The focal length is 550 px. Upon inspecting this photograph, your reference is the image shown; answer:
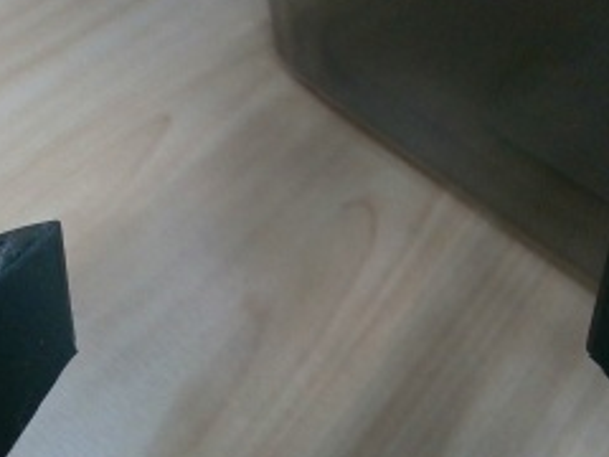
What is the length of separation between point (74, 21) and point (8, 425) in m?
0.156

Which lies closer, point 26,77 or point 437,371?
point 437,371

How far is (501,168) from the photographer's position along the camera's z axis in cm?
16.2

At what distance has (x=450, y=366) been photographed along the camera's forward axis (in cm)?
13.5

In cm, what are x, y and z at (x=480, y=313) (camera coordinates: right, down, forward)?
(4.5, 2.2, 14.2)

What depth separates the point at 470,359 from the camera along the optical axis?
0.136 meters

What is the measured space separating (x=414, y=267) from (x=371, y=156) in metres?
0.037

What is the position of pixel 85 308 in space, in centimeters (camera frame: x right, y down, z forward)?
(-5.6, 2.0, 13.7)

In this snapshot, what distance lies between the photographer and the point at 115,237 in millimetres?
147

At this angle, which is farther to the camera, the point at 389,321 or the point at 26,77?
the point at 26,77

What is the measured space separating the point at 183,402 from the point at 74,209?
0.062 meters

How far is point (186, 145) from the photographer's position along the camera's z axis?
0.162 metres

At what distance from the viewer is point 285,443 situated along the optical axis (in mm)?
124

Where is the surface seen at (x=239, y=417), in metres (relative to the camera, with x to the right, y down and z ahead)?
(-0.015, 0.044, 0.126)

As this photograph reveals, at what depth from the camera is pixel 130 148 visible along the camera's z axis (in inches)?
6.33

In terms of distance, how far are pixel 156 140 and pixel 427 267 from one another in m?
0.086

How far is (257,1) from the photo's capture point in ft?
0.633

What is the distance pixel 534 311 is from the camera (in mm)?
143

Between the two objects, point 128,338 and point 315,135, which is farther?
point 315,135

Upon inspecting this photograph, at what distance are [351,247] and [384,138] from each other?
0.126 feet

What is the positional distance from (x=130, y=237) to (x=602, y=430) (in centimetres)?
12.5
